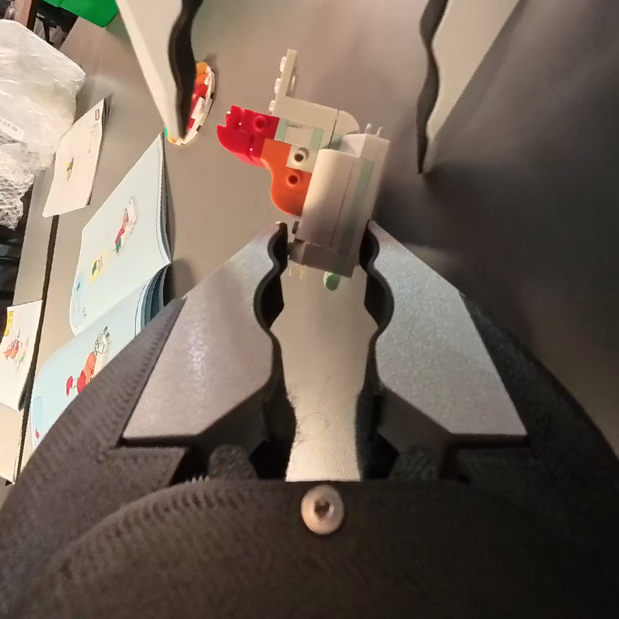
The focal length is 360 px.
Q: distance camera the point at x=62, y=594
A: 5 centimeters or so.
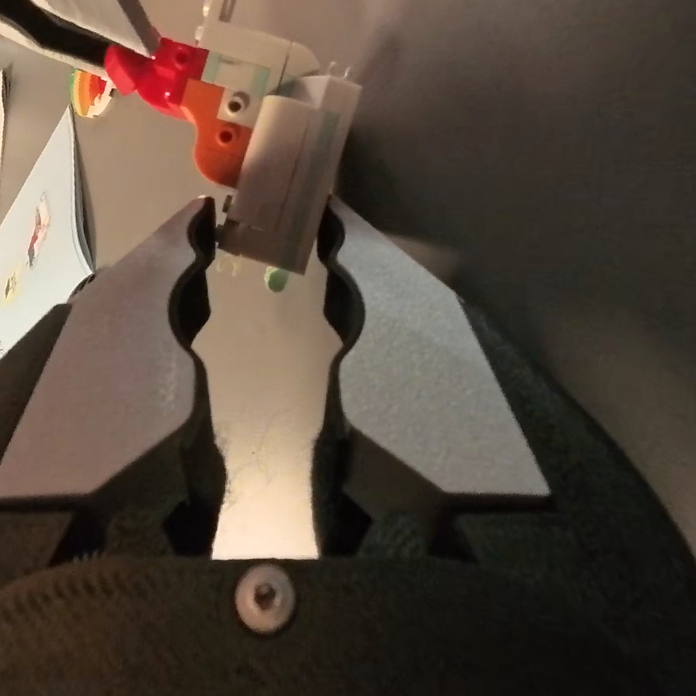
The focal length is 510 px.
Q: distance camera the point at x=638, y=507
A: 7 centimeters or so.
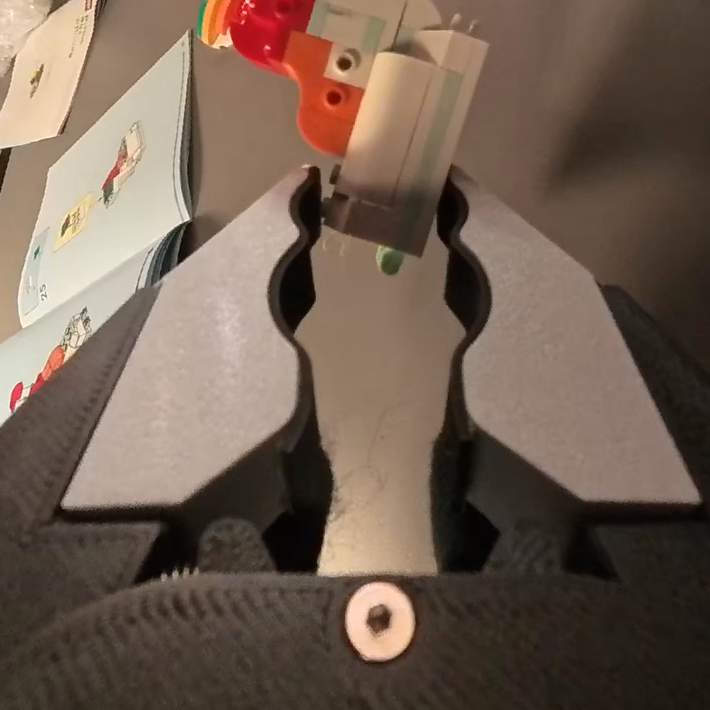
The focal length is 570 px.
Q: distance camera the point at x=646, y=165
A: 13 centimeters or so.
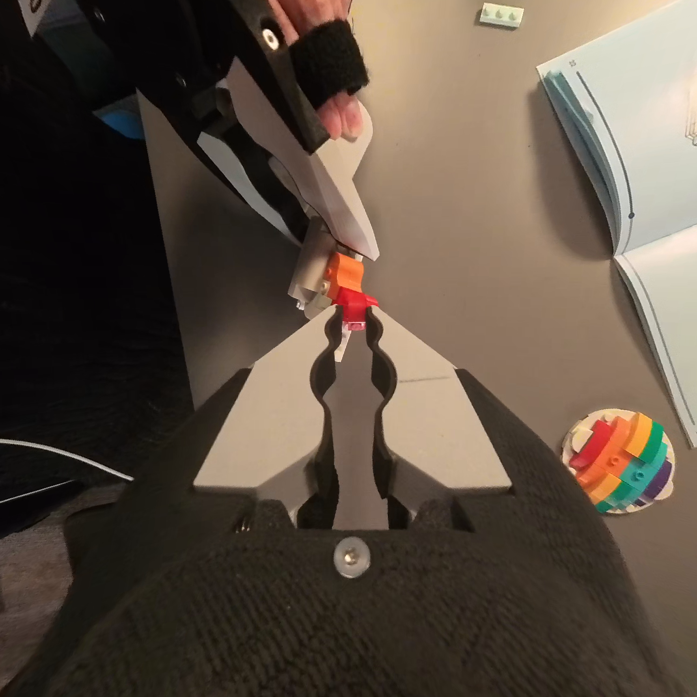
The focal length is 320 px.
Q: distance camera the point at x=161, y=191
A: 22 centimeters or so.
